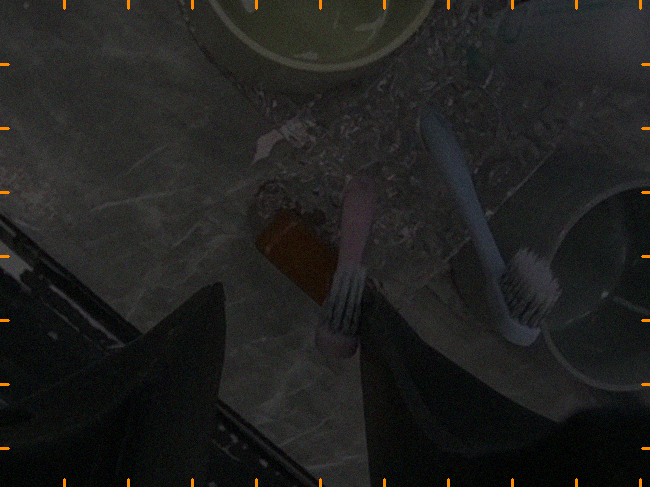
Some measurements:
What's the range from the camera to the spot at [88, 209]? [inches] 12.1 in
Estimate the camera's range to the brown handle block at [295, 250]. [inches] 9.8 in
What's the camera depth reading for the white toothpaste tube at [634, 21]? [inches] 7.6 in
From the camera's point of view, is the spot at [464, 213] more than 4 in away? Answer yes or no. yes
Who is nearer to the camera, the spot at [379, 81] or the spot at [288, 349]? the spot at [379, 81]
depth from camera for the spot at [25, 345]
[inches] 12.5 in
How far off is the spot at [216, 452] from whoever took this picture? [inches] 13.6 in
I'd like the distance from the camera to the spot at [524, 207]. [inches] 11.0 in
